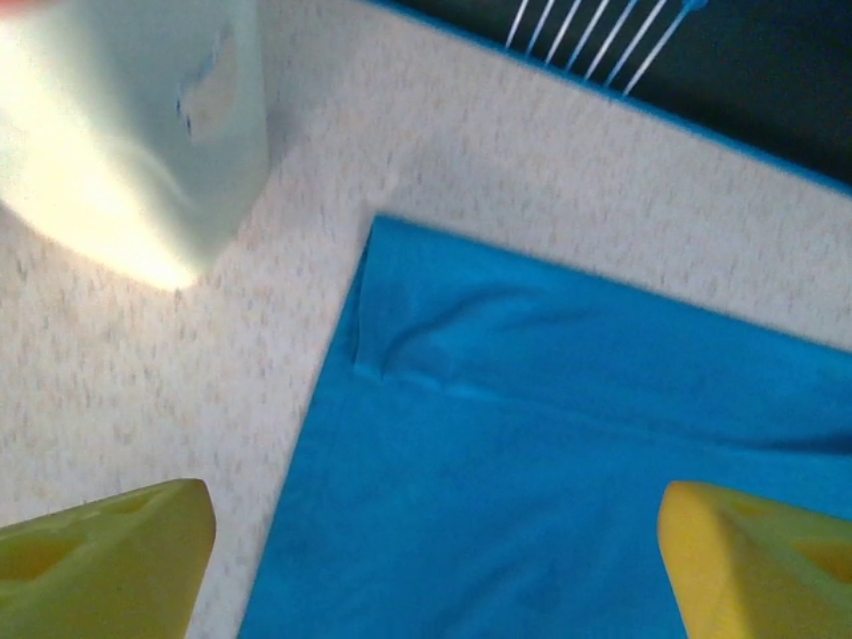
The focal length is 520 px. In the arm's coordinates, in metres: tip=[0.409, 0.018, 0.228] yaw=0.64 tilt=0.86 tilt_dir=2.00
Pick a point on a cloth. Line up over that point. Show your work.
Cloth: pixel (510, 406)
Where the gripper would land: (346, 513)
Gap right in the image ~ 0.098 m
Gap up in the image ~ 0.064 m
Image right, in the arm's axes = (cos(yaw), sin(yaw)) = (cos(0.64), sin(0.64)) = (0.802, 0.597)
Image up, in the arm's axes = (-sin(yaw), cos(yaw)) = (-0.597, 0.802)
Move = gap right * image right + gap up * image up = 0.098 * (0.802, 0.597) + 0.064 * (-0.597, 0.802) = (0.040, 0.110) m
Goal = tip + move = (0.409, 0.018) + (0.040, 0.110) = (0.449, 0.128) m
Length of the move = sqrt(0.040**2 + 0.110**2) = 0.117 m
Lined up to begin with (within 0.02 m)? 0.117 >= 0.02, so no
